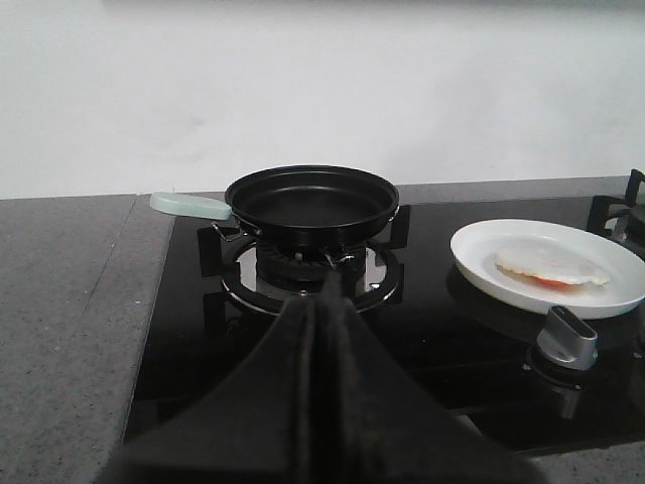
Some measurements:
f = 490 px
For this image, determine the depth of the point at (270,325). Approximately 419mm.
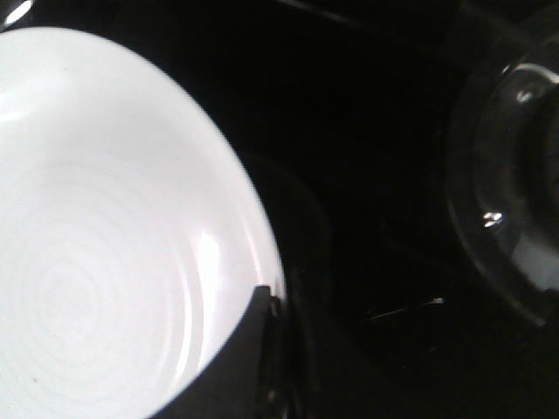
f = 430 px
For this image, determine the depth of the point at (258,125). Approximately 233mm.
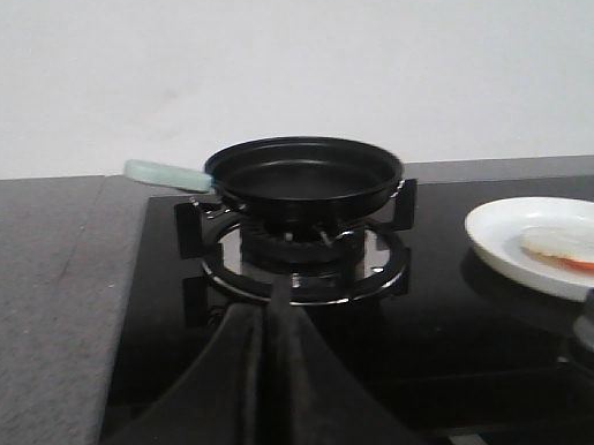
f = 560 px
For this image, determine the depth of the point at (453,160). Approximately 798mm.
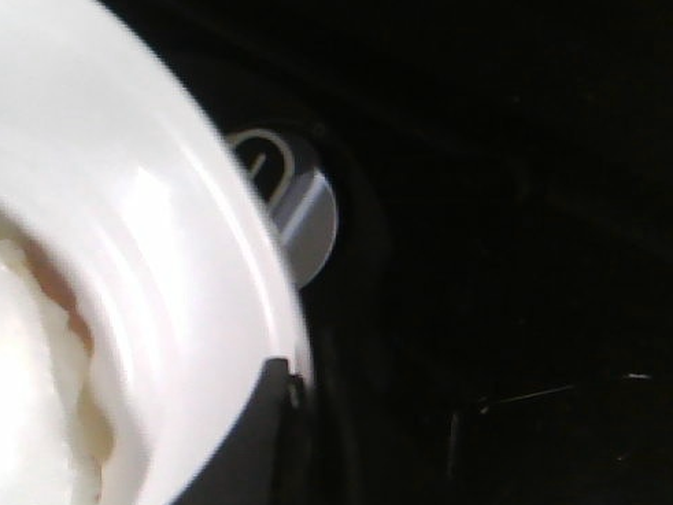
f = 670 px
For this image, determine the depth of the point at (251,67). Approximately 173mm.
